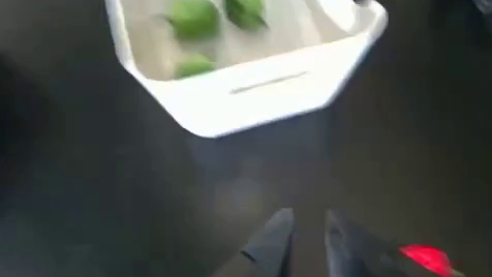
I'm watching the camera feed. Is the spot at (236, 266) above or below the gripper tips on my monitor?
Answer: below
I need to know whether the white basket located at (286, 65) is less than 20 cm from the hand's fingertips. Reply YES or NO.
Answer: YES
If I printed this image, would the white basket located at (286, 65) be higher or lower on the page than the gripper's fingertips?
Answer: higher
